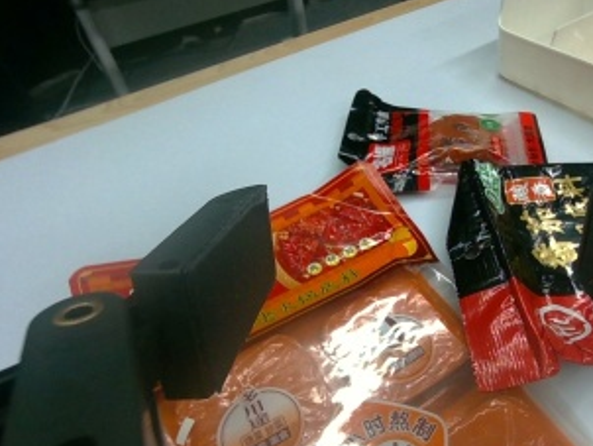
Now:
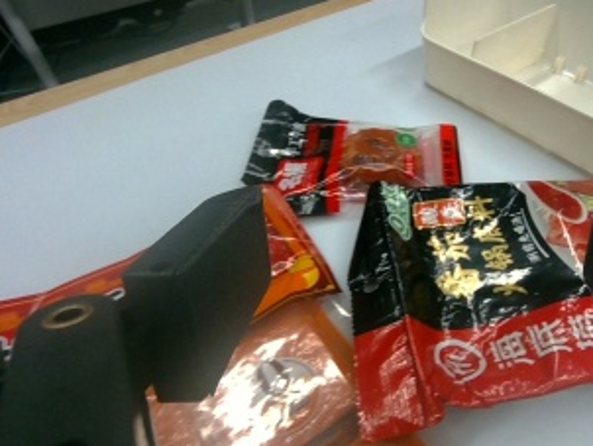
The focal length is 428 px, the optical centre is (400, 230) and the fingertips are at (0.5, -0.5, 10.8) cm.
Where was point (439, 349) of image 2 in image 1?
[543, 313]
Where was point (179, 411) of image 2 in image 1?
[302, 357]
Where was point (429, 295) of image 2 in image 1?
[527, 264]
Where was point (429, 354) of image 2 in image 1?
[536, 316]
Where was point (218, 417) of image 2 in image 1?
[340, 364]
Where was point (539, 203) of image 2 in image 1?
out of view
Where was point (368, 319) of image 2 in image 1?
[472, 283]
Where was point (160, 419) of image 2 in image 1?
[286, 364]
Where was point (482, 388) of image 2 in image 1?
[592, 347]
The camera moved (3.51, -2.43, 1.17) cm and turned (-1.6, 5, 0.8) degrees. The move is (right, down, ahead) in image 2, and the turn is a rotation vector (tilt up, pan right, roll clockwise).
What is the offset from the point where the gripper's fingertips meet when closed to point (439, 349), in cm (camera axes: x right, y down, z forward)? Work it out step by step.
Match in image 1: (543, 313)
Lens distortion: small
With the camera's turn undone = (543, 313) rotated by (1.6, -5, -0.8) degrees = (503, 297)
Parallax in x = 503 - 439 = 64 px
Pixels from centre = 503 - 400 = 103 px
Depth = (focal length · move right - pixels from centre · move ahead) / parallax = (428 · 3.51 - 103 · 1.17) / 64 = (1502.28 - 120.51) / 64 = 1381.77 / 64 = 21.6 cm
Right of the camera = (x - centre x) · depth / focal length = (439 - 400) · 21.6 / 428 = 2.0 cm
Down from the camera = (y - centre y) · depth / focal length = (349 - 230) · 21.6 / 428 = 6.0 cm
From the fingertips = (right, down, depth) - fingertips = (2.0, 6.0, 21.6) - (0.5, -0.5, 10.8) = (1.5, 6.5, 10.8) cm
Between the fingers? no
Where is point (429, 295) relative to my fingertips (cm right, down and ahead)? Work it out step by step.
Match in image 1: (527, 264)
Lens distortion: small
With the camera's turn undone = (527, 264) rotated by (1.6, -5, -0.8) degrees = (487, 250)
Parallax in x = 487 - 429 = 58 px
Pixels from centre = 487 - 400 = 87 px
Depth = (focal length · move right - pixels from centre · move ahead) / parallax = (428 · 3.51 - 87 · 1.17) / 58 = (1502.28 - 101.79) / 58 = 1400.49 / 58 = 24.1 cm
Right of the camera = (x - centre x) · depth / focal length = (429 - 400) · 24.1 / 428 = 1.6 cm
Down from the camera = (y - centre y) · depth / focal length = (295 - 230) · 24.1 / 428 = 3.7 cm
From the fingertips = (right, down, depth) - fingertips = (1.6, 3.7, 24.1) - (0.5, -0.5, 10.8) = (1.1, 4.2, 13.3) cm
Between the fingers? no
